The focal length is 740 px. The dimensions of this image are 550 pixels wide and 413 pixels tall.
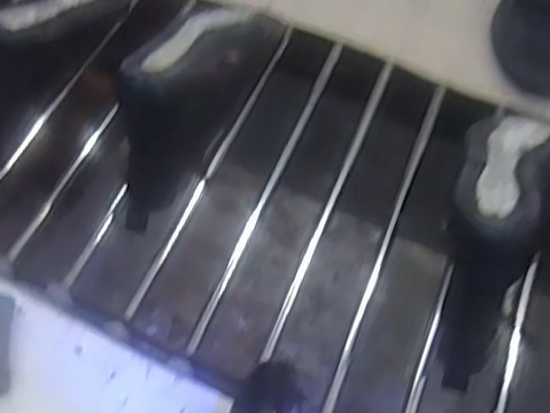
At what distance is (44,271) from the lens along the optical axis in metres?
0.611

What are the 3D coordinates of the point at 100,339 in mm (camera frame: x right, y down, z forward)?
(-133, 101, 548)

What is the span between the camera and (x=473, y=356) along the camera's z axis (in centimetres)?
60.2

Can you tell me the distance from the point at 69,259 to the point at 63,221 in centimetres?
4.2

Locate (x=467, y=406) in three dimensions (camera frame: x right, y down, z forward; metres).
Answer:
(0.182, 0.197, 0.771)

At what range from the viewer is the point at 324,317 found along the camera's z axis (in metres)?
0.822

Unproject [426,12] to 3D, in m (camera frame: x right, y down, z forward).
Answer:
(0.162, -0.216, 0.870)

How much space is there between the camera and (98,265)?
2.049 feet

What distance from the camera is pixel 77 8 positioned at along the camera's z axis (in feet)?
2.229

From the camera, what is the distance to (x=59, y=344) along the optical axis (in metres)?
0.533

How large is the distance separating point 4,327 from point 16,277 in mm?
87

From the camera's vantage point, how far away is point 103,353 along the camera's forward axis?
541mm

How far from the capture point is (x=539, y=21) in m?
0.855

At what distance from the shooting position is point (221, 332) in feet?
2.573

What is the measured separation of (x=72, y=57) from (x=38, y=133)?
3.30 inches
